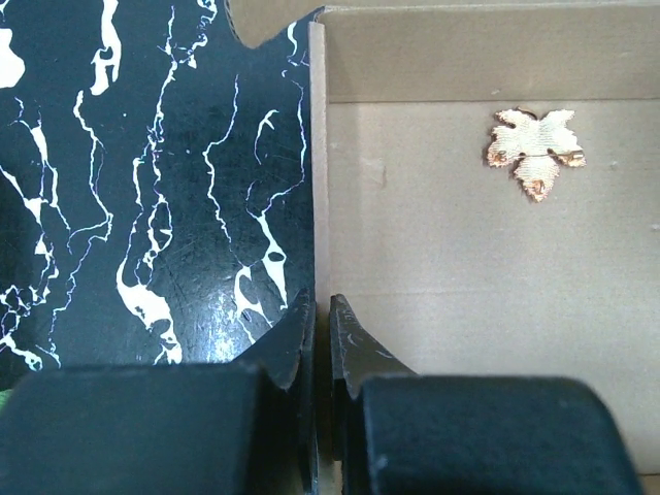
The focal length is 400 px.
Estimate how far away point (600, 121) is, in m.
0.18
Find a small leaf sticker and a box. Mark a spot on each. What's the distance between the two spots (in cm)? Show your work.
Small leaf sticker: at (537, 143), depth ≈ 18.3 cm
Box: at (475, 278), depth ≈ 18.2 cm
Gap in the image plane ≈ 6.9 cm
Depth gap = 18.3 − 18.2 = 0.1 cm
Total distance = √(gap in the image plane² + depth gap²) = √(6.9² + 0.1²) = 6.9 cm
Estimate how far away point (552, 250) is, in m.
0.18
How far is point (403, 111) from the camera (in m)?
0.19
